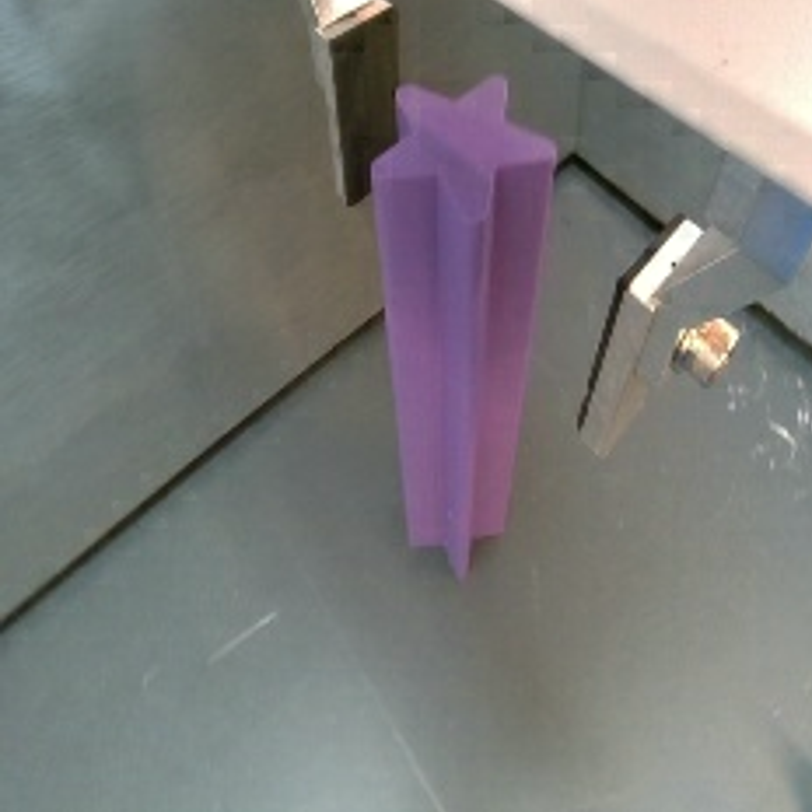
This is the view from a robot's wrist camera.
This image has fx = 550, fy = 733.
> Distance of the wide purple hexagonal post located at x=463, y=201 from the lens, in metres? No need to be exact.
about 0.12 metres
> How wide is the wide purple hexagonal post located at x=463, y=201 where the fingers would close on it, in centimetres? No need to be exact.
about 4 centimetres
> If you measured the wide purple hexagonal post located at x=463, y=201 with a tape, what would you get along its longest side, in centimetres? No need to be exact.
about 15 centimetres
